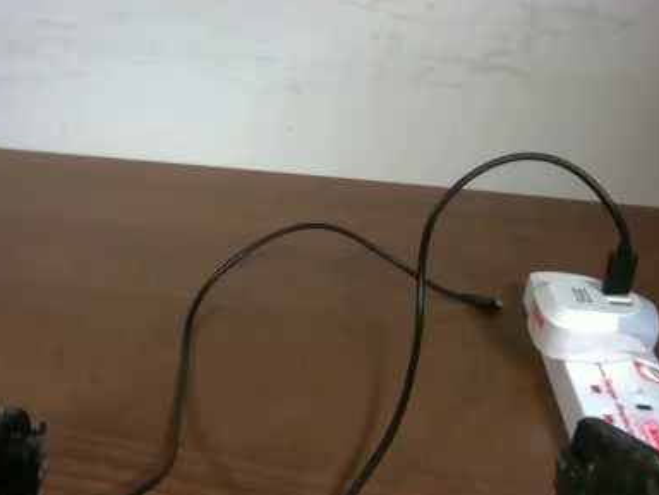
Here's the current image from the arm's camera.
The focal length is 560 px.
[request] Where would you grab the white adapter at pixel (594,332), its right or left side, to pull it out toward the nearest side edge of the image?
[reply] right
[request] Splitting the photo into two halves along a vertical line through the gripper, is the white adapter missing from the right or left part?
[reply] left
